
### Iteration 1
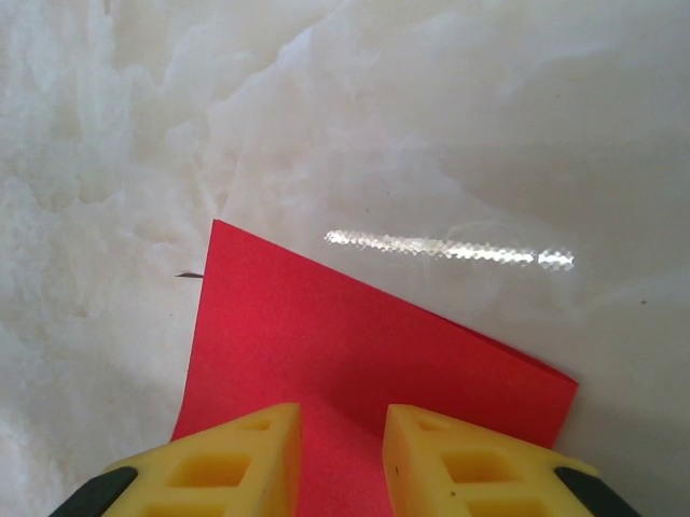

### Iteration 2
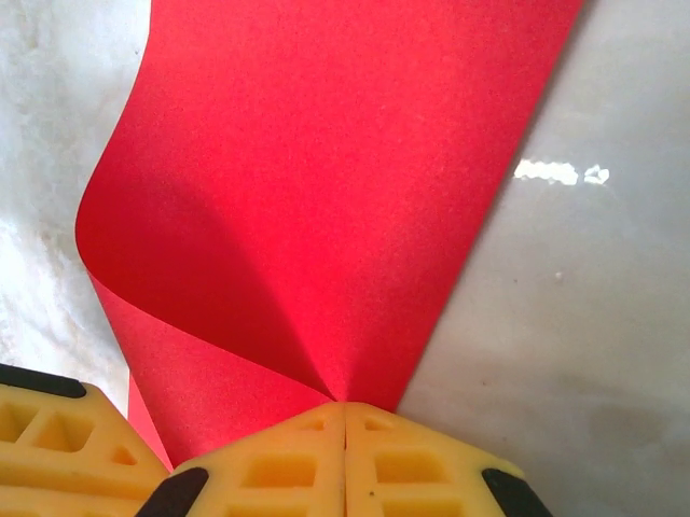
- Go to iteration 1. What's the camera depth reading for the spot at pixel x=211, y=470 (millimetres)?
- Somewhere near 71 mm.
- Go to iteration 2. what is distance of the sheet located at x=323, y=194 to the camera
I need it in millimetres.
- It's roughly 83 mm from the lens.
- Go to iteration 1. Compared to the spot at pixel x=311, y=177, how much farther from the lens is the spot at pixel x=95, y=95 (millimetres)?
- The gap is 44 mm.
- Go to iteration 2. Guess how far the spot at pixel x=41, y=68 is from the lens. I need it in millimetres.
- The camera is 142 mm from the spot at pixel x=41, y=68.
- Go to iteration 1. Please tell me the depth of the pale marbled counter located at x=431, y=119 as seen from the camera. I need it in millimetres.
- The depth is 84 mm.
